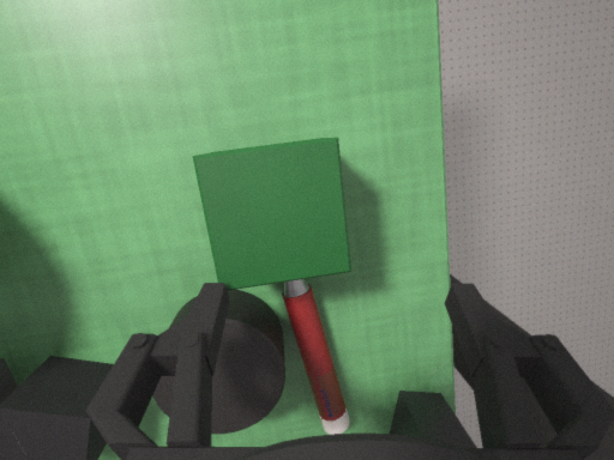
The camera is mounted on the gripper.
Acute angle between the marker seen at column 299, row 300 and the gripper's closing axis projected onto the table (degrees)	75
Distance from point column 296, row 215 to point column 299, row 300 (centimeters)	5.9
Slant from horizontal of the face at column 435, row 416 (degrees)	90
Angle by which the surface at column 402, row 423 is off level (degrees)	90
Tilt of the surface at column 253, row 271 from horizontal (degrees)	0
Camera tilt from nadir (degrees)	15
